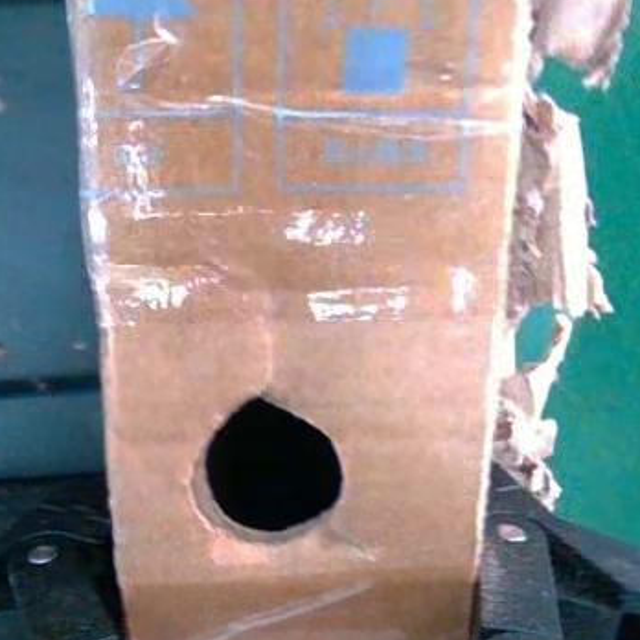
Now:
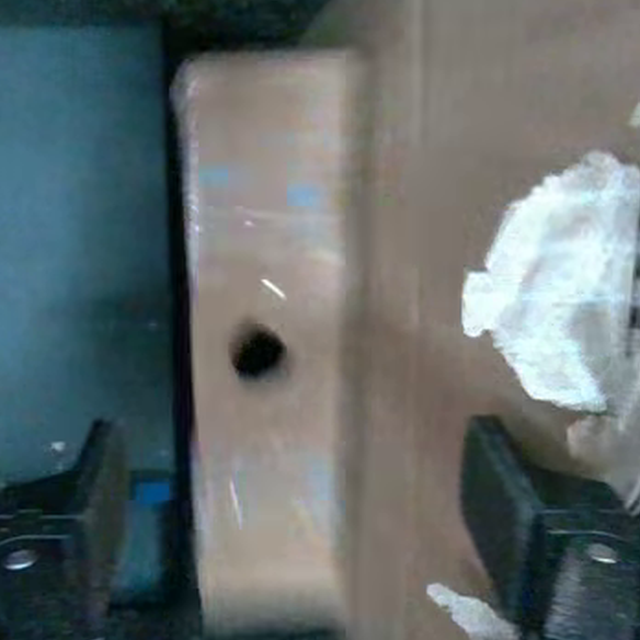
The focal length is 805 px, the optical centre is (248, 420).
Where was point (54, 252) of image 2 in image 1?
[70, 187]
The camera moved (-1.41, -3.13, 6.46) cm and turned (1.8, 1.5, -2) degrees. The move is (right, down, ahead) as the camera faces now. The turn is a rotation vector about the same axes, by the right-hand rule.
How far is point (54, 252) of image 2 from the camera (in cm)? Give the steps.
Match in image 1: (70, 187)
Lens distortion: small
With the camera's turn undone = (70, 187) rotated by (-1.8, -1.5, 2) degrees = (57, 206)
Parallax in y = 206 - 252 = -46 px
Pixels from centre = 206 - 420 = -214 px
Depth = (focal length · move down - pixels from centre · move ahead) / parallax = (805 · (-3.13) - (-214) · 6.46) / (-46) = (-2519.65 - (-1382.44)) / (-46) = -1137.21 / (-46) = 24.7 cm
